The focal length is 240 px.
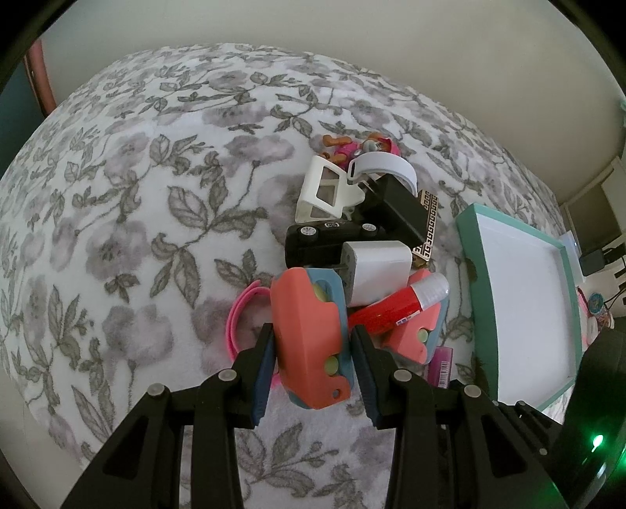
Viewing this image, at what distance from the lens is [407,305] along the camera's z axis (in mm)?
139

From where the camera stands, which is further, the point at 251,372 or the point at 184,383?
the point at 184,383

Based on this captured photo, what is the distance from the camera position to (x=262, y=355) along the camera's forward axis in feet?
0.305

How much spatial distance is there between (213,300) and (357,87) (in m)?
0.361

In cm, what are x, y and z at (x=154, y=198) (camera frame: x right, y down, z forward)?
(-14.0, -6.2, 17.3)

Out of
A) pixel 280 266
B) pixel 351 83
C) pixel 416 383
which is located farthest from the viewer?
pixel 351 83

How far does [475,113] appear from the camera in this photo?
350mm

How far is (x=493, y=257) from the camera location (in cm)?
21.6

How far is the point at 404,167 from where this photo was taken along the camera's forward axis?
173 mm

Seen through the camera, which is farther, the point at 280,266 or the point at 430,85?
the point at 430,85

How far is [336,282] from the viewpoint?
0.401ft

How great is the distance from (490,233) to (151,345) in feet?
1.157

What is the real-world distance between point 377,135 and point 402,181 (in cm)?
7.1

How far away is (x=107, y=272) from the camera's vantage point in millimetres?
143

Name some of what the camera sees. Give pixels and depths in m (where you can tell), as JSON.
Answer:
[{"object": "white charger", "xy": [375, 274], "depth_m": 0.147}, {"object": "pink band", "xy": [234, 317]}, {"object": "black box", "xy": [398, 207], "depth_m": 0.164}, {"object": "black toy car", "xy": [321, 239], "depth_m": 0.154}]

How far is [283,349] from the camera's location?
0.108m

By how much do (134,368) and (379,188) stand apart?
0.222 m

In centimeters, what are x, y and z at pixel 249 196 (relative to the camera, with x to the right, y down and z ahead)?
(-5.2, -6.0, 18.9)
